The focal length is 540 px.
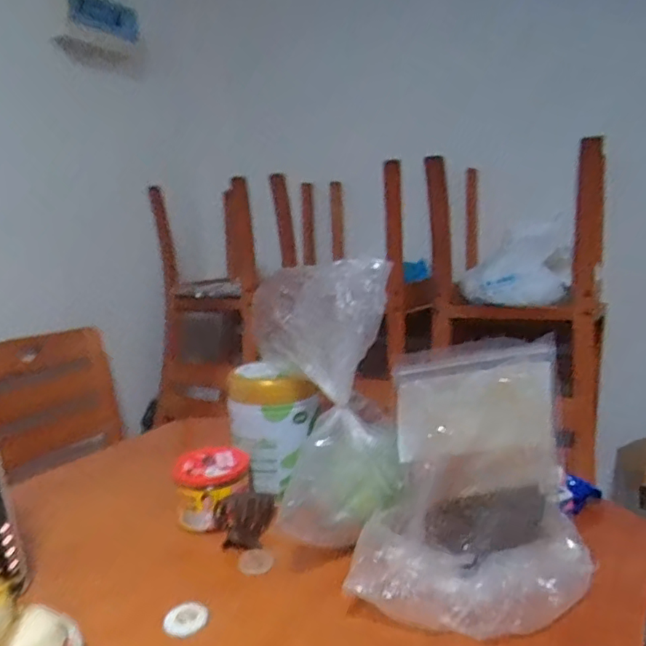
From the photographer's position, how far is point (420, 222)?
1.43 meters

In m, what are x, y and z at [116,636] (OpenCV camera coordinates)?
(-0.196, 0.298, 0.517)

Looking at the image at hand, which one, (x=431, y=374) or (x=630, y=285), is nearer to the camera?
(x=431, y=374)

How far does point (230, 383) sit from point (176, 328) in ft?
3.15

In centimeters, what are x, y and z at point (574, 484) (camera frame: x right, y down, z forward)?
(33.2, 21.3, 72.0)

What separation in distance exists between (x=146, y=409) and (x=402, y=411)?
53.21 inches

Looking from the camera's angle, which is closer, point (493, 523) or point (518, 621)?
point (518, 621)

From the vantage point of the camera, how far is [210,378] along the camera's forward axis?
1.65m

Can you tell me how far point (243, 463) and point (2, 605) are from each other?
1.101 ft

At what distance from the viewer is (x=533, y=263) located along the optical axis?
4.325 ft

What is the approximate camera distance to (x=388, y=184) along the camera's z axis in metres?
1.40

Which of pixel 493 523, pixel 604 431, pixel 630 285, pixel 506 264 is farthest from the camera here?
pixel 604 431

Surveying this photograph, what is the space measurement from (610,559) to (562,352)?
74.2 cm

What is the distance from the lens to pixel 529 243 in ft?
4.04

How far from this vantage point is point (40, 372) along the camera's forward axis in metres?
1.45

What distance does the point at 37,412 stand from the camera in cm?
147.0

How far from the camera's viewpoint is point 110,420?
5.212ft

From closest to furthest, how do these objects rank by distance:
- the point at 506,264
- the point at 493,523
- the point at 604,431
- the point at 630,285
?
the point at 493,523, the point at 506,264, the point at 630,285, the point at 604,431

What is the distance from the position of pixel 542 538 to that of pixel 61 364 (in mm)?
1311

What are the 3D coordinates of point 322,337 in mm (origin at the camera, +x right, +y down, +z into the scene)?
(0, 17, 640)

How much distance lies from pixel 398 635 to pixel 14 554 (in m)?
0.41

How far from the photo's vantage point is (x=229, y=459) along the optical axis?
729 mm

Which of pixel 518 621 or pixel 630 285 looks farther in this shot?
pixel 630 285
